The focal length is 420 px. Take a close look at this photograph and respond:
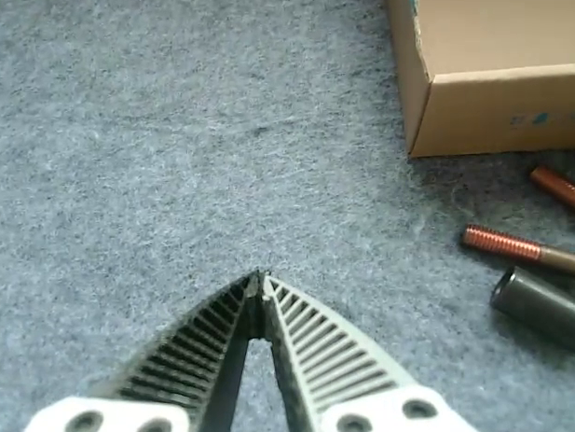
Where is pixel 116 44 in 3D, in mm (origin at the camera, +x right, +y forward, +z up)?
(-101, 250, 101)

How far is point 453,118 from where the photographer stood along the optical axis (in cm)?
16.1

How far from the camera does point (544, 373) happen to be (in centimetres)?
15.2

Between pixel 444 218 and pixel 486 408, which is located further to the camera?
pixel 444 218

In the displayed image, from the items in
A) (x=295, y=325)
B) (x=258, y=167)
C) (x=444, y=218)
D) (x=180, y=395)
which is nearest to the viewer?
(x=180, y=395)

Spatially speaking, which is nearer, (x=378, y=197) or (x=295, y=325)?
(x=295, y=325)

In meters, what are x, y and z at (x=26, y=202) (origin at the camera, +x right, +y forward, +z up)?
(-0.133, 0.215, 0.007)

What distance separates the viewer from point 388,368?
0.090m

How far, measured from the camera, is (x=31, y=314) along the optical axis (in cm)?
19.0

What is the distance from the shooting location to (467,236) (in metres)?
0.170

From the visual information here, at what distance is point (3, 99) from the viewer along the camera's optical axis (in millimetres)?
246

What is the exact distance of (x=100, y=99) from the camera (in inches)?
9.25

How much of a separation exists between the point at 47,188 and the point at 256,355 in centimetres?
14.0

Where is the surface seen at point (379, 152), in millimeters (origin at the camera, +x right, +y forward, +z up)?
(43, 197, 30)

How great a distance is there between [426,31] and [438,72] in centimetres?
2.7

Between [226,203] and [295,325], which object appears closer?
[295,325]

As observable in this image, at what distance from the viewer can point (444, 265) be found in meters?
0.172

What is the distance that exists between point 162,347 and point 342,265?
0.099 meters

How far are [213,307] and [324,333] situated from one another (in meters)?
0.031

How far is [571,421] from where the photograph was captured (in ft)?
0.476

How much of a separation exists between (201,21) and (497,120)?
0.570ft

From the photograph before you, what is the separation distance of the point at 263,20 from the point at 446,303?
18.1 centimetres

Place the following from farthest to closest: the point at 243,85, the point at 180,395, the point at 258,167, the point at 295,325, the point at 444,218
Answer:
the point at 243,85 > the point at 258,167 > the point at 444,218 > the point at 295,325 > the point at 180,395
